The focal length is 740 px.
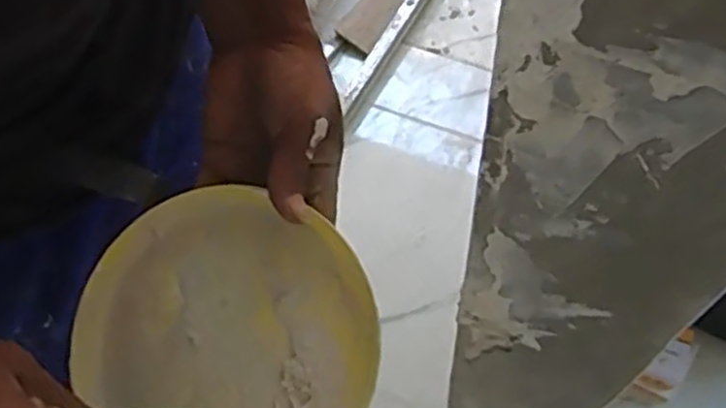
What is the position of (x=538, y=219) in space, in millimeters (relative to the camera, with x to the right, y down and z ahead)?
(82, 6, 348)

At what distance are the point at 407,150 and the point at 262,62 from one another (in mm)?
977

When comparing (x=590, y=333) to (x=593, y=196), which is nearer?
(x=593, y=196)

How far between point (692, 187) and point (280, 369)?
0.258 m

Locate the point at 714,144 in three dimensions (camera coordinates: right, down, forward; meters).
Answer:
(0.122, -0.021, 0.252)

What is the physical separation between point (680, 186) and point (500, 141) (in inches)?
2.78

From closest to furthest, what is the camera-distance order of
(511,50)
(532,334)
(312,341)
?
(511,50) → (312,341) → (532,334)

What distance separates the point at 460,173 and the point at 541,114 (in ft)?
3.656

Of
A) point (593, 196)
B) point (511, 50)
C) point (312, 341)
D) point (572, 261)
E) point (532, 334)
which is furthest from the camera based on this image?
point (532, 334)

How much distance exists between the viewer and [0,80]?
369 millimetres

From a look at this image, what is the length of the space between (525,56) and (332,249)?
0.223 meters

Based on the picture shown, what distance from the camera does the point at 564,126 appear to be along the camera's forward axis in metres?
0.273

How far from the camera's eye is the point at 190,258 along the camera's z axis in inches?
18.23

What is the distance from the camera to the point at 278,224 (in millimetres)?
458

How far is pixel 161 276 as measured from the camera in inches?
18.12

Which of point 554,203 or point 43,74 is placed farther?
point 43,74

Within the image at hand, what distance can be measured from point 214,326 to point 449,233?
91.4cm

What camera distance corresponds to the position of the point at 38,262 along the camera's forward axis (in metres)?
0.526

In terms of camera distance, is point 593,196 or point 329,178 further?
point 329,178

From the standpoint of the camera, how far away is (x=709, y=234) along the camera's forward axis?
0.303 m

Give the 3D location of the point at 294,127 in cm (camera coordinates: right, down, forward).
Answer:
(-3.9, -4.5, 42.1)

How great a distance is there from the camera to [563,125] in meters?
0.273

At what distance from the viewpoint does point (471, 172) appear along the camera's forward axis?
53.76 inches
